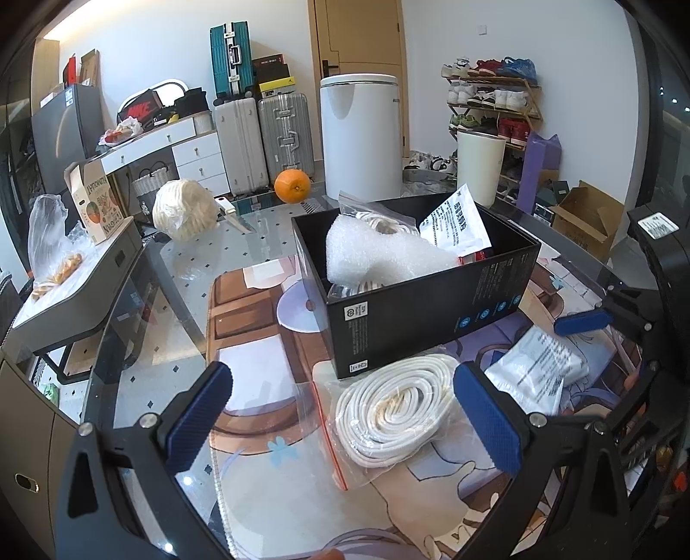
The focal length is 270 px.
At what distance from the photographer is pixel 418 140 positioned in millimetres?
2316

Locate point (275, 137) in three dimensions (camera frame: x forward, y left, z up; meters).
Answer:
(1.610, 0.481, 1.046)

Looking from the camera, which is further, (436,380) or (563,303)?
(563,303)

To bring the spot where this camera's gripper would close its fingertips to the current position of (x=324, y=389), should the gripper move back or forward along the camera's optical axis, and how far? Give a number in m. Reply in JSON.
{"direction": "forward", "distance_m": 0.042}

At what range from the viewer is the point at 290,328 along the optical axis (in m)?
0.220

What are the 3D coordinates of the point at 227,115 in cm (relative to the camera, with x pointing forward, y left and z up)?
(138.6, 78.2, 114.9)

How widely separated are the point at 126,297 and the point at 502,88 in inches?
77.27

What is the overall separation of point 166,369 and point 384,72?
279.6 centimetres

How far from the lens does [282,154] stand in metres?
1.702

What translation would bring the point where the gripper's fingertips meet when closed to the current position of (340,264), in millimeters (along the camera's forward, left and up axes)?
(11, 2, 46)

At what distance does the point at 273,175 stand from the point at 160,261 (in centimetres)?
164.8

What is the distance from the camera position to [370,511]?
0.105 m

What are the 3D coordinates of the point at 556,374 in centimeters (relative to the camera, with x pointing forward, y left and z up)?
(14.1, -15.7, -6.5)

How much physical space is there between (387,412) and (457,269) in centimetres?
9.3

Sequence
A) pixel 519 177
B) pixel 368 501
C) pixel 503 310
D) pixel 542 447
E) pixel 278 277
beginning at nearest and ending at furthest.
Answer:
pixel 542 447 → pixel 368 501 → pixel 503 310 → pixel 278 277 → pixel 519 177

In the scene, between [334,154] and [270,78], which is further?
[270,78]

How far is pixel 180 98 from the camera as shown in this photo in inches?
48.02

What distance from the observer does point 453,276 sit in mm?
149

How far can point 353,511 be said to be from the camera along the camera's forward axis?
0.346 ft

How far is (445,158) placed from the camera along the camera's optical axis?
2074mm

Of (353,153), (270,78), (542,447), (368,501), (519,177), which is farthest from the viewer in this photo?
(270,78)

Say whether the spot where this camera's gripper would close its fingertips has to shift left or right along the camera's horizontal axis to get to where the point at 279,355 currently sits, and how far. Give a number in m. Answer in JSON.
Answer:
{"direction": "left", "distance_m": 0.050}

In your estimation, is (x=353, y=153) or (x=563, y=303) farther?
(x=353, y=153)

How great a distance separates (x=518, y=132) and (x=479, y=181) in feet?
4.243

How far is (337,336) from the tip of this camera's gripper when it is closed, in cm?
1.7

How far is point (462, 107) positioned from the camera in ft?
4.627

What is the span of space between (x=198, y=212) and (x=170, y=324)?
220 millimetres
